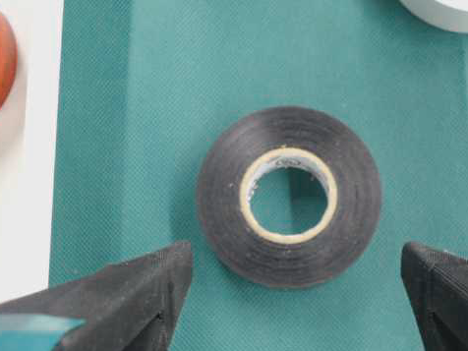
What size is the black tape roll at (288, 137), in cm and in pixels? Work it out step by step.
Real size ≈ 6.9 cm
Edge pixels: (197, 197), (380, 197)
Size in pixels = 380 - 197 = 183 px
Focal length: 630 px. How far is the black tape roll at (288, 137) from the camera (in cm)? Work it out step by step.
Distance = focal length · real size / size in pixels = 630 · 6.9 / 183 = 23.8 cm
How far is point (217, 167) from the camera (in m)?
0.237
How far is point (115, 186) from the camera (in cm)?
25.4
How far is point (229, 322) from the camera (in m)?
0.244
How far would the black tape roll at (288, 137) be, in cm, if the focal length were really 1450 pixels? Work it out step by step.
Distance = focal length · real size / size in pixels = 1450 · 6.9 / 183 = 54.7 cm
